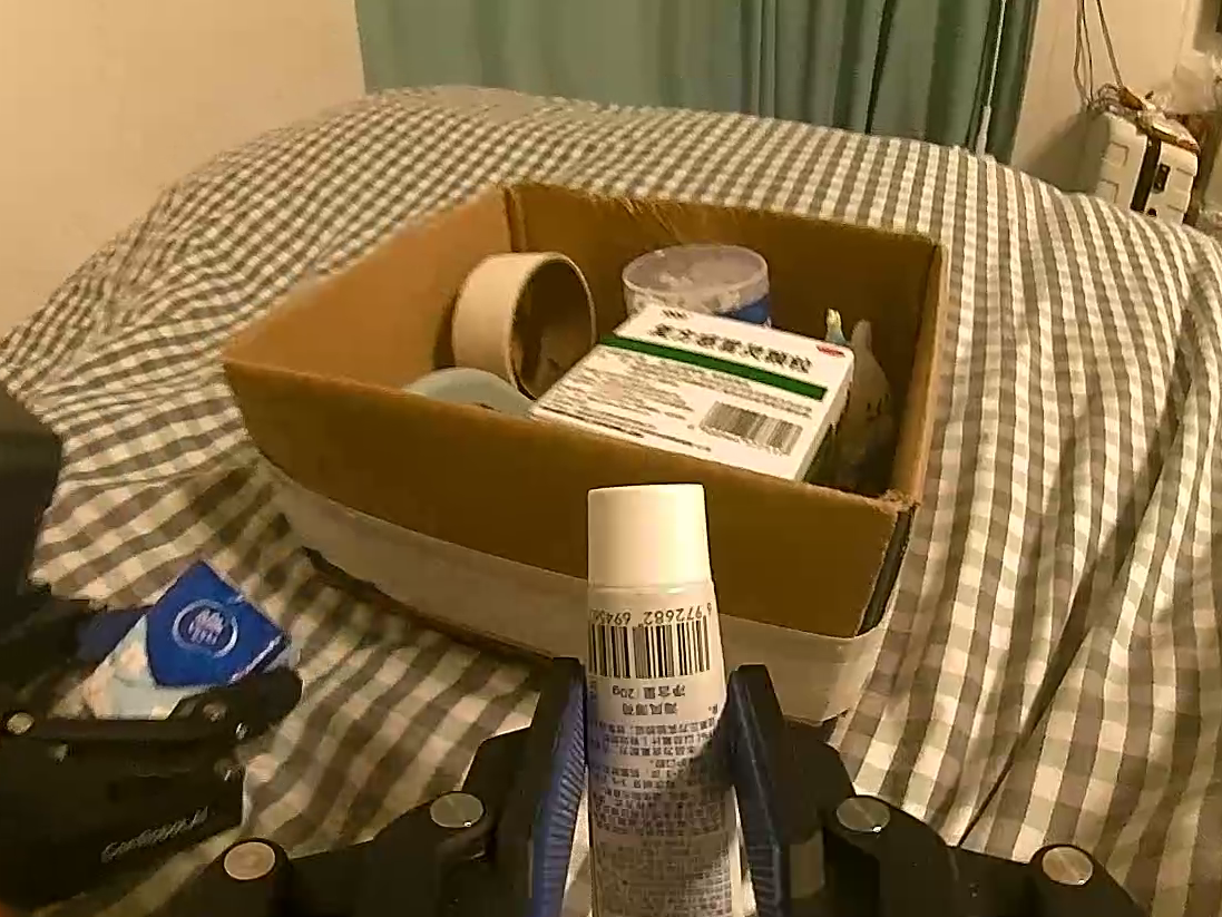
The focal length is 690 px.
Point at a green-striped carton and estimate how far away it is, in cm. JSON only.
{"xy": [715, 393], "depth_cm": 19.4}
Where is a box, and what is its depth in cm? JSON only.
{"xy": [548, 483], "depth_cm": 16.4}
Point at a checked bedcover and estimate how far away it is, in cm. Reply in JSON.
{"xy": [1216, 538], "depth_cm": 23.7}
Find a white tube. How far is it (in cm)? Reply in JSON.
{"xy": [660, 761], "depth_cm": 10.6}
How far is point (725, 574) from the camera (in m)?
0.16
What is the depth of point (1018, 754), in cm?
19.0
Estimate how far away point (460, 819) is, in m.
0.08
